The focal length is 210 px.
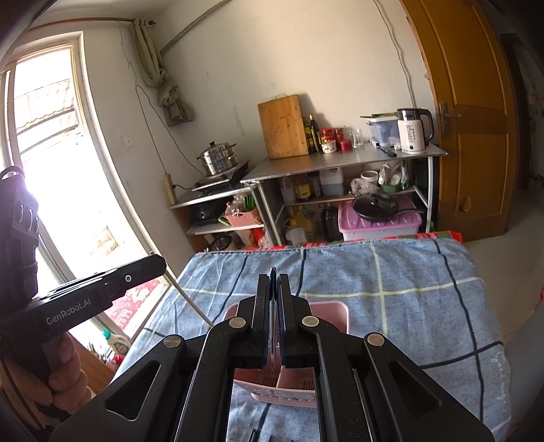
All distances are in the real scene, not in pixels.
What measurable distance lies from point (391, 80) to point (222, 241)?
1.79m

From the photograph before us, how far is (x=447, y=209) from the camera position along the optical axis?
100.5 cm

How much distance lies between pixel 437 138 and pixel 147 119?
1965 mm

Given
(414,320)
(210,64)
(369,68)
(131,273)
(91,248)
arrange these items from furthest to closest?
(91,248)
(210,64)
(369,68)
(414,320)
(131,273)

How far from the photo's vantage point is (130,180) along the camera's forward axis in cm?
114.9

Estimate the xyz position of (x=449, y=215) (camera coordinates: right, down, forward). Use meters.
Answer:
(1.198, -0.084, 1.018)

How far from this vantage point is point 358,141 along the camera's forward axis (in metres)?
1.20

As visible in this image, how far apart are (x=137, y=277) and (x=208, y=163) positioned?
1.34m

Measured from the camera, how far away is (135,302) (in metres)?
1.60

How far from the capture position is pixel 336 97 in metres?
1.18

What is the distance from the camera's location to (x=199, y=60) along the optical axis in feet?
3.97

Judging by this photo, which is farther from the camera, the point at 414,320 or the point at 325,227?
the point at 325,227

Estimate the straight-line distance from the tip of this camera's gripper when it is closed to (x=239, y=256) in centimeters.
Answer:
46.8

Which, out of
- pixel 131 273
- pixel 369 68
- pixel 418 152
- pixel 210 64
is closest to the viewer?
pixel 131 273

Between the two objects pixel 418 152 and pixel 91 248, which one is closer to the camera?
pixel 418 152

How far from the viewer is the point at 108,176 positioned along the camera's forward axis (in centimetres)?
104.7

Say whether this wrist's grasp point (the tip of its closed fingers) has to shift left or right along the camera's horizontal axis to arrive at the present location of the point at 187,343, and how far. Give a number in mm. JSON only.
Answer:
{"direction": "left", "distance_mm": 35}

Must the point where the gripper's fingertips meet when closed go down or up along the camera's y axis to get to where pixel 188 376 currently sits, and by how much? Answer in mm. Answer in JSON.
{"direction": "down", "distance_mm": 20}

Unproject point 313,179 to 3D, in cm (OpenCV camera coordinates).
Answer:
(30.5, -34.7, 144.0)

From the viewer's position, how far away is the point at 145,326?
43.4 cm

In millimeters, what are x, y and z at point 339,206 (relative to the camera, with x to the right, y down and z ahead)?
(486, -153, 1423)

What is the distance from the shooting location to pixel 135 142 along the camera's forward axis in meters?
1.16

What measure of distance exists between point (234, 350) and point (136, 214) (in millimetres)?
1467

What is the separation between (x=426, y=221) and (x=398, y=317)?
107.0 cm

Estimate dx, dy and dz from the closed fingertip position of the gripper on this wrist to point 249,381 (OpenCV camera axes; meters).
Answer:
(-0.033, 0.192, 0.120)

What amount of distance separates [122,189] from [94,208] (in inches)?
82.64

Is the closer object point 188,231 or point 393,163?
point 393,163
